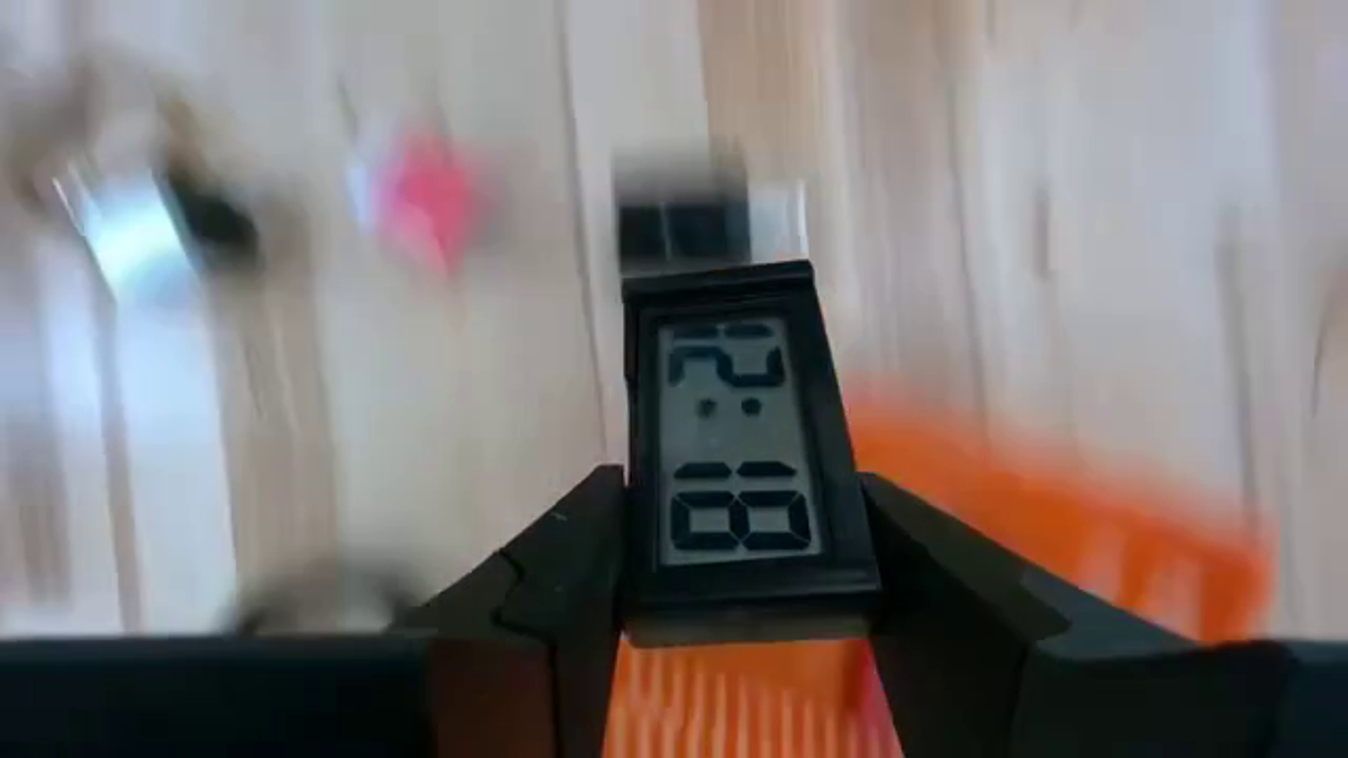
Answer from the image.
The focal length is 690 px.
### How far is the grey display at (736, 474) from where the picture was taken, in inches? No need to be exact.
4 in

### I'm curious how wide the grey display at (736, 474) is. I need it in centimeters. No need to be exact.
3 cm

